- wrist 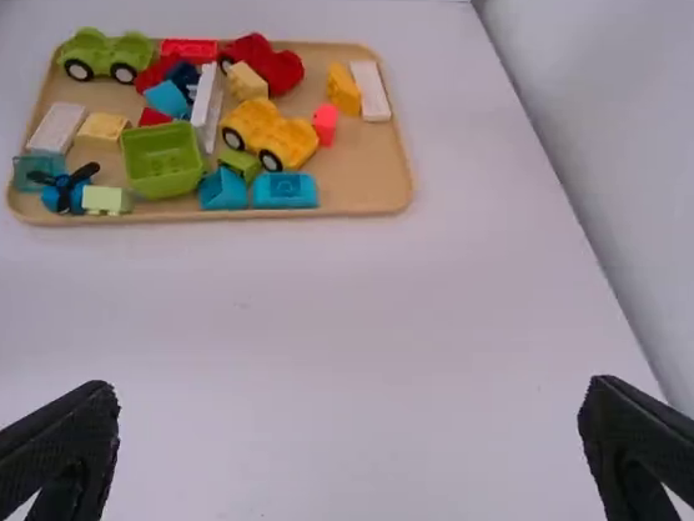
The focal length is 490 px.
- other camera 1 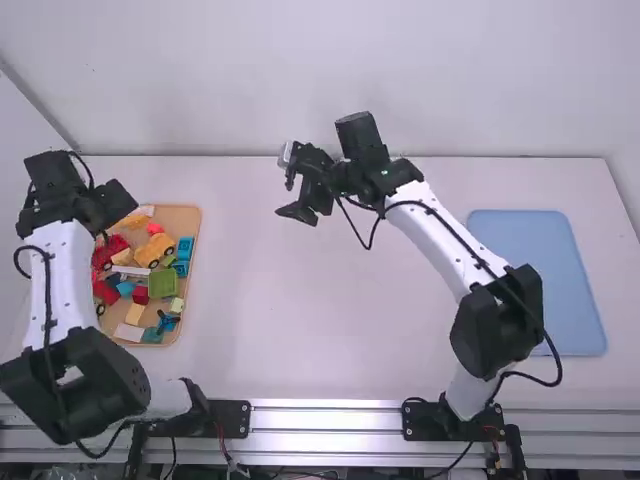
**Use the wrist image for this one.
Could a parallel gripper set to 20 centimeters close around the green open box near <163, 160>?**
yes

